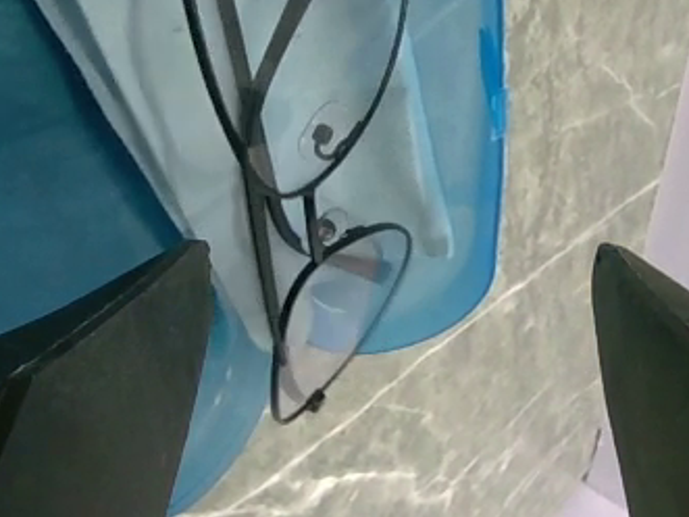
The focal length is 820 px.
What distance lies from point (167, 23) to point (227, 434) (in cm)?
11.7

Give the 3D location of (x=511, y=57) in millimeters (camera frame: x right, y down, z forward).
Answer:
(54, -65, 256)

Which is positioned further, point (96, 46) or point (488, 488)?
point (488, 488)

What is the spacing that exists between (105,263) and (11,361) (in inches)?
2.99

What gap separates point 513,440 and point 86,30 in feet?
1.293

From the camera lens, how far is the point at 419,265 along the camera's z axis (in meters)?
0.207

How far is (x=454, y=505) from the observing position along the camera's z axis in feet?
1.445

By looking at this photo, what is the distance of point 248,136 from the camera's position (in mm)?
157

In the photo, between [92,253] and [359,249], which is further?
[359,249]

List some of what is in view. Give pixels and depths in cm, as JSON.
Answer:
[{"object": "sunglasses", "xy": [286, 119], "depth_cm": 16.1}]

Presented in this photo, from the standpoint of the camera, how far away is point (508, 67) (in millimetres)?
258

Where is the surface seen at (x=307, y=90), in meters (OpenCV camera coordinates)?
(-0.007, -0.033, 0.161)

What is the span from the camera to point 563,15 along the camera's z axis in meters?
0.270

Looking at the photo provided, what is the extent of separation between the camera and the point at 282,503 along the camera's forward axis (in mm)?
285

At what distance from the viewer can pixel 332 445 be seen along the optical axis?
0.294 metres

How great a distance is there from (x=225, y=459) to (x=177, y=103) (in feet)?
0.365

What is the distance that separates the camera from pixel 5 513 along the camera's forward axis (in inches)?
3.37

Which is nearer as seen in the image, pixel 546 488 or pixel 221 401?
pixel 221 401
